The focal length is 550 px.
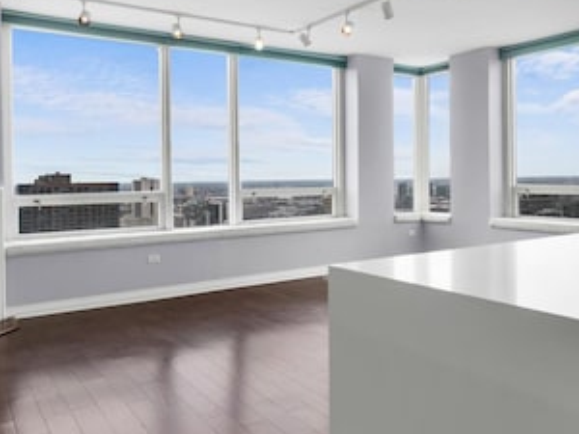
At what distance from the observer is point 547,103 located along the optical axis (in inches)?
239

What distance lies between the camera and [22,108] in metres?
5.25

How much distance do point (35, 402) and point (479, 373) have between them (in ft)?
8.83

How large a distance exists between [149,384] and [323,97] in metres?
4.55

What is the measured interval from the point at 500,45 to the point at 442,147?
5.23ft

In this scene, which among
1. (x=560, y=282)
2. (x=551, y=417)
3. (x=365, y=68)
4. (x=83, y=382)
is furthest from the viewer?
(x=365, y=68)

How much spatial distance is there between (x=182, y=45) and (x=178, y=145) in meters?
1.06

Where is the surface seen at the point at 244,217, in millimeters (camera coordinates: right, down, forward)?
(-501, -12, 6483)

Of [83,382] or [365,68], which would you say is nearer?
[83,382]

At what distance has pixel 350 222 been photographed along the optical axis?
22.5ft

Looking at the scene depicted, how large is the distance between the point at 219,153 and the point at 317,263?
1.78 meters

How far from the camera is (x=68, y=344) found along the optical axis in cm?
423

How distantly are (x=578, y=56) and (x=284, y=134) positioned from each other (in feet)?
11.2

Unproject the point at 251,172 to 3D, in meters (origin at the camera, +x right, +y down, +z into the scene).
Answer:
(-0.41, -0.53, 6.48)

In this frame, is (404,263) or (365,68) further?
(365,68)

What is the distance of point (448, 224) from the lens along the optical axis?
7072 mm

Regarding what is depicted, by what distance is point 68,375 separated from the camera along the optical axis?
3.57 metres

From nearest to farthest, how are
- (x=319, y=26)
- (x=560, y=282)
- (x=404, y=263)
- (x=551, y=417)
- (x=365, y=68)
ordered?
1. (x=551, y=417)
2. (x=560, y=282)
3. (x=404, y=263)
4. (x=319, y=26)
5. (x=365, y=68)

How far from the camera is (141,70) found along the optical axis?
578 cm

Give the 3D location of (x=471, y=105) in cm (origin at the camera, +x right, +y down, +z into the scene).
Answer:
(227, -139, 660)

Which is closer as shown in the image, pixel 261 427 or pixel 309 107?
pixel 261 427

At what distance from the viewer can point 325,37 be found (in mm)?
5957

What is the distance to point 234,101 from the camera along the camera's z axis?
6.30 meters
